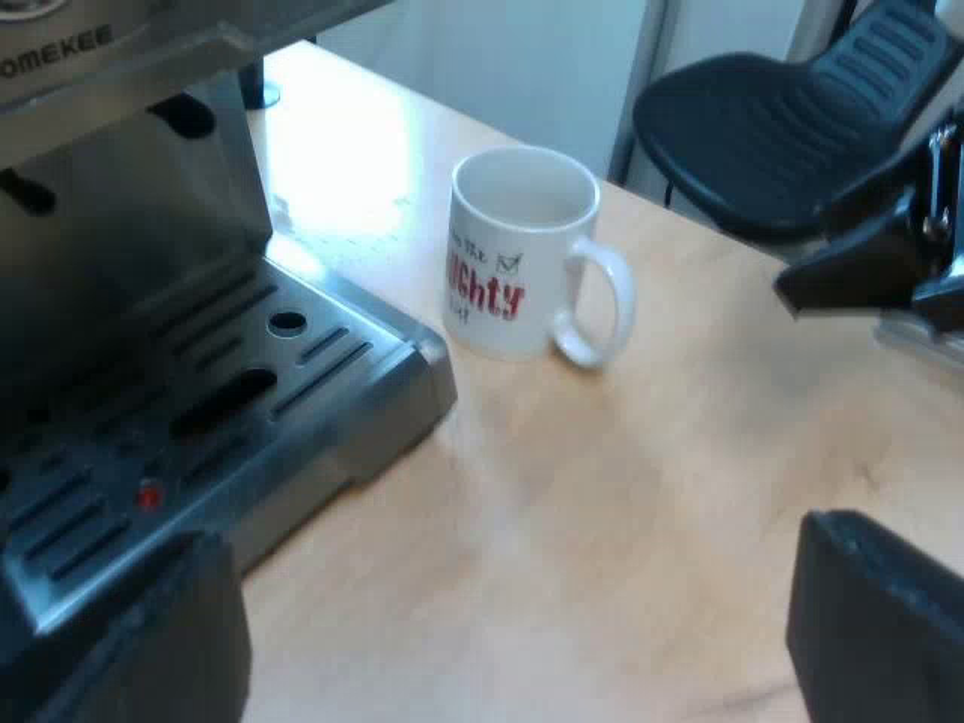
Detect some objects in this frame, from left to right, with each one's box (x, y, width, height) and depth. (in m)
- silver espresso machine: [0, 0, 455, 636], 0.410 m
- white mug: [443, 146, 194, 223], 0.539 m
- black chair: [634, 0, 330, 244], 1.112 m

